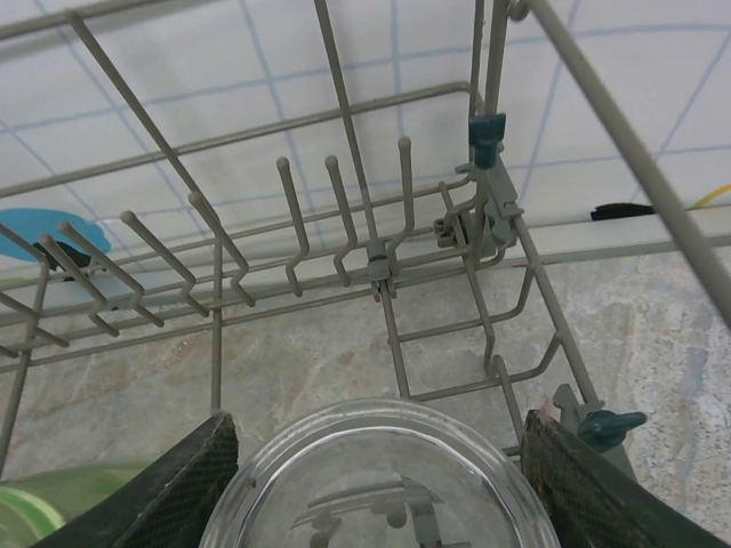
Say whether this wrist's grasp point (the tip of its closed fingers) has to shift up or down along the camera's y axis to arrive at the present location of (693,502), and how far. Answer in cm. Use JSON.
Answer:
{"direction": "down", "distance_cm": 6.6}

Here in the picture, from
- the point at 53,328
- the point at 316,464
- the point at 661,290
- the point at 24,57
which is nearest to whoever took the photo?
the point at 316,464

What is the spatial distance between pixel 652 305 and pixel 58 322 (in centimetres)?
36.9

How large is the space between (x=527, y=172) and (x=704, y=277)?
19.6cm

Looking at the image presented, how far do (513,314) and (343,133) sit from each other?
12.5 centimetres

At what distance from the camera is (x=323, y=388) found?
0.800ft

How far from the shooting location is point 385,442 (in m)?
0.099

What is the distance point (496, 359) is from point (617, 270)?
0.344 feet

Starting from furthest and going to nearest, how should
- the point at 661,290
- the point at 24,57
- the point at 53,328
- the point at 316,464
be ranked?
the point at 53,328 → the point at 661,290 → the point at 24,57 → the point at 316,464

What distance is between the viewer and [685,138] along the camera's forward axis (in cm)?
24.3

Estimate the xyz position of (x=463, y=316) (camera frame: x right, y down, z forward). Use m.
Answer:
(0.052, 0.024, 0.252)

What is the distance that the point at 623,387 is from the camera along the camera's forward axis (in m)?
0.223

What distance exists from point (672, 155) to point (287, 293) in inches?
9.39

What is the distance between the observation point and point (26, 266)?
0.324 meters

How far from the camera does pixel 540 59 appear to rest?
0.201 meters

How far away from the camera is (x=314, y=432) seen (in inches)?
3.86

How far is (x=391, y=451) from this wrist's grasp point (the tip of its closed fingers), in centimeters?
0.6

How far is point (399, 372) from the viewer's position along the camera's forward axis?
0.719ft

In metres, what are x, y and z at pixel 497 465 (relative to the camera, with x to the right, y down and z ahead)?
(0.020, 0.030, 0.069)

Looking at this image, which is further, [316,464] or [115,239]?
[115,239]

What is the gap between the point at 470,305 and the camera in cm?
25.4

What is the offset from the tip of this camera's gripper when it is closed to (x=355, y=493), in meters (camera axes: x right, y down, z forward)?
(-0.005, 0.012, 0.000)

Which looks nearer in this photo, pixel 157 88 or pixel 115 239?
pixel 157 88

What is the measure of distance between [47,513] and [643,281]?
278 mm

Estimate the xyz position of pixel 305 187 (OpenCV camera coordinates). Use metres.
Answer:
(-0.038, -0.051, 0.262)

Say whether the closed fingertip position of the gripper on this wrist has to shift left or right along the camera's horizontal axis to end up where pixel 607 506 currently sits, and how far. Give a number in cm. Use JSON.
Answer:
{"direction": "right", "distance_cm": 3.3}

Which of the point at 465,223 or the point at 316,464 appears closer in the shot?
the point at 316,464
